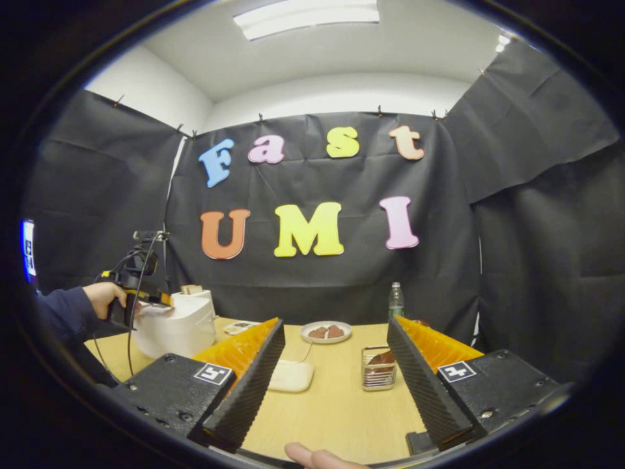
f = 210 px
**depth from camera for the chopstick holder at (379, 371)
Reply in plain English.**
Measured from the camera, the chopstick holder at (379, 371) is 33.3 cm away.

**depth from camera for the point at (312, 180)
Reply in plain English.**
Measured from the camera, the point at (312, 180) is 110.0 cm away.

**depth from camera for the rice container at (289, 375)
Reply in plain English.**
Measured from the camera, the rice container at (289, 375) is 39.8 cm away.

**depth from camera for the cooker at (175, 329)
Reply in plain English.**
Measured from the camera, the cooker at (175, 329) is 36.5 cm away.

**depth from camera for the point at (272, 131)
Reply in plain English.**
Measured from the camera, the point at (272, 131) is 117.7 cm away.

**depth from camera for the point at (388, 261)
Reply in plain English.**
Measured from the camera, the point at (388, 261) is 94.0 cm away.

